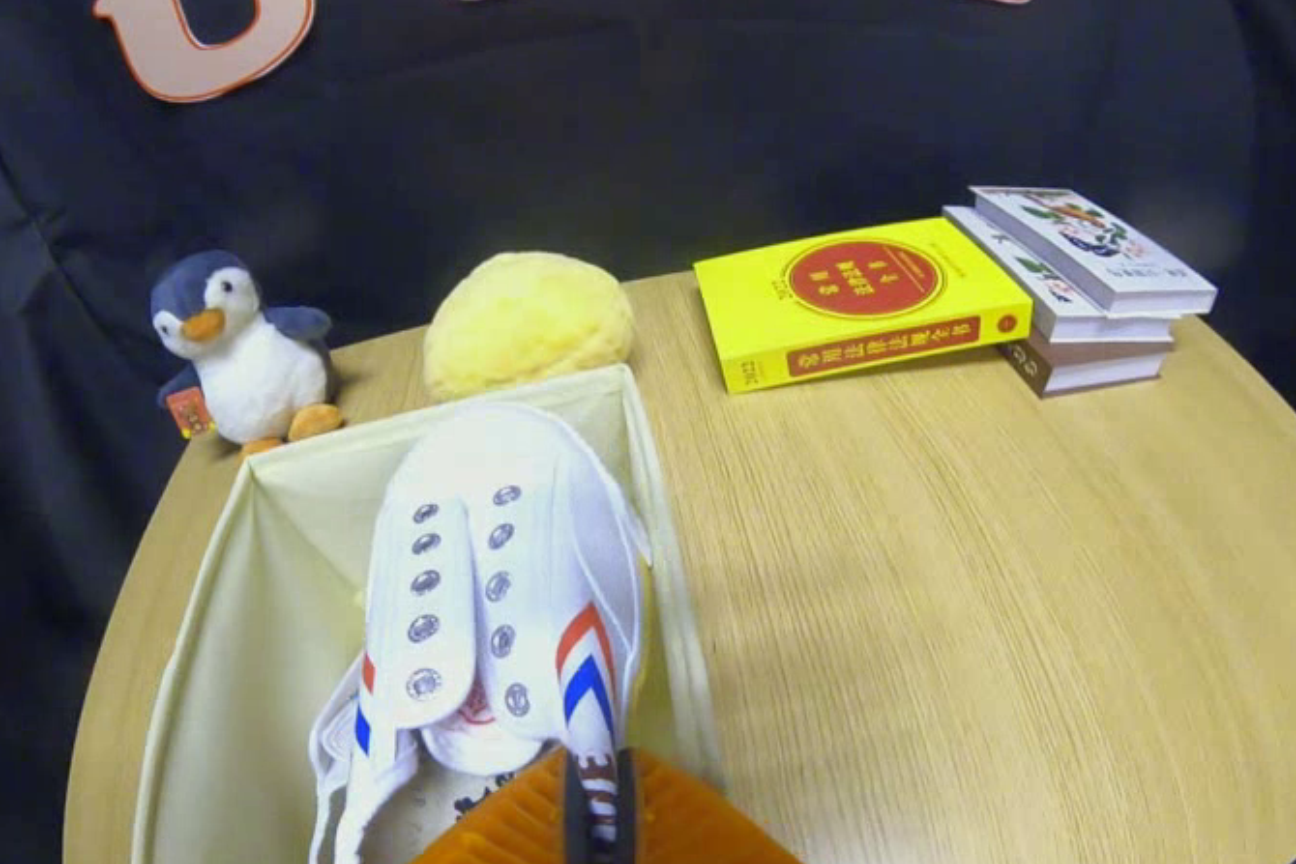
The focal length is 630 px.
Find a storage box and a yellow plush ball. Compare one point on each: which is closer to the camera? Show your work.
Storage box: at (273, 625), depth ≈ 26.8 cm
Yellow plush ball: at (530, 319), depth ≈ 42.1 cm
Depths: 26.8 < 42.1
Answer: storage box
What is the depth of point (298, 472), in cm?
28.7
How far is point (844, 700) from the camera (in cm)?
28.9
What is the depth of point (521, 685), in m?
0.145
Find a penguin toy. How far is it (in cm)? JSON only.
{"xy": [256, 348], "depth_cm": 49.5}
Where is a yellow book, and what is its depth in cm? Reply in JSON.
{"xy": [850, 300], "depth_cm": 44.9}
